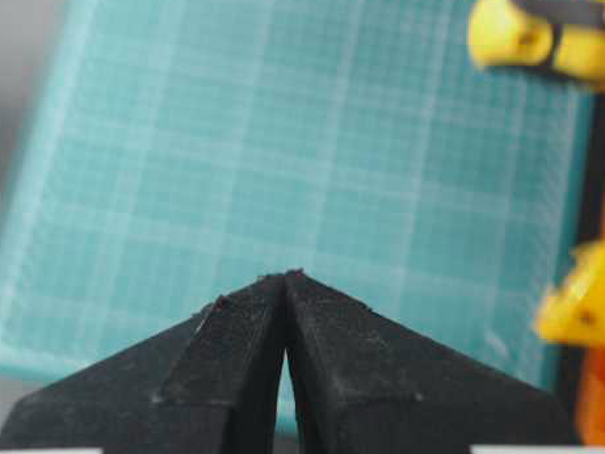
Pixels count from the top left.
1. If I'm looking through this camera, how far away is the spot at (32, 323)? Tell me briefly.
Along the camera's viewing axis, the spot at (32, 323) is 0.417 m out.
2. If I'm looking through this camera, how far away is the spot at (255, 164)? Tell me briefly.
Along the camera's viewing axis, the spot at (255, 164) is 0.442 m out.
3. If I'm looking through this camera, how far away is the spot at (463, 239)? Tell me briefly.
Along the camera's viewing axis, the spot at (463, 239) is 0.441 m out.
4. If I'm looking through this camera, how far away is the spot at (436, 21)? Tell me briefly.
Along the camera's viewing axis, the spot at (436, 21) is 0.465 m out.
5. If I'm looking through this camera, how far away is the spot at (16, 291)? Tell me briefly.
Along the camera's viewing axis, the spot at (16, 291) is 0.420 m out.
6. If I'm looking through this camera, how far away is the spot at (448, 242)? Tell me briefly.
Along the camera's viewing axis, the spot at (448, 242) is 0.441 m out.
